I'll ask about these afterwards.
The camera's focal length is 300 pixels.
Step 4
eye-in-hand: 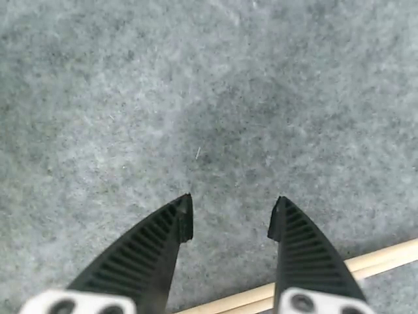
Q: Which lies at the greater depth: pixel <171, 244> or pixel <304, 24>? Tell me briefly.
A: Pixel <304, 24> is the farther one.
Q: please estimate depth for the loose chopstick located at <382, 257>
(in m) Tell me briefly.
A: Roughly 0.141 meters.
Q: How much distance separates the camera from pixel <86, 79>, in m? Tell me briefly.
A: About 0.140 meters.
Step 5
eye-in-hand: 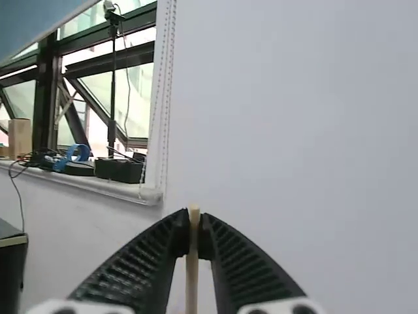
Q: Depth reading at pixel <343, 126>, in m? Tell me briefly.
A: Roughly 0.424 meters from the viewpoint.
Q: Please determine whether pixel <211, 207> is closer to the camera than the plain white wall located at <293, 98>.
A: No
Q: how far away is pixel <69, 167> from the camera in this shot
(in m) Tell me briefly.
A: Somewhere near 0.842 meters.
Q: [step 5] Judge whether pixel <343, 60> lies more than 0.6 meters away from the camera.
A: No
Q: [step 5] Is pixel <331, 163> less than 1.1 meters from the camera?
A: Yes
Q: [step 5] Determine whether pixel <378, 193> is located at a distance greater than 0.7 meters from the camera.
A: No
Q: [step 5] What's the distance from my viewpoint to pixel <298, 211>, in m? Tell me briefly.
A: Maybe 0.460 meters.
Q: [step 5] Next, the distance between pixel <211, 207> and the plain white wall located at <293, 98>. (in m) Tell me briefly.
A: I get 0.244 meters.
